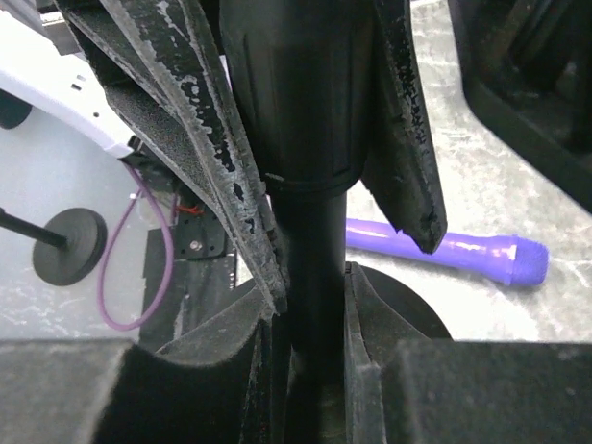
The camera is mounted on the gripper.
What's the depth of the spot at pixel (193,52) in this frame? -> 6.6 cm
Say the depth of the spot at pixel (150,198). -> 54.1 cm
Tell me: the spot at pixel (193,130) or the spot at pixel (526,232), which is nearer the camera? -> the spot at pixel (193,130)
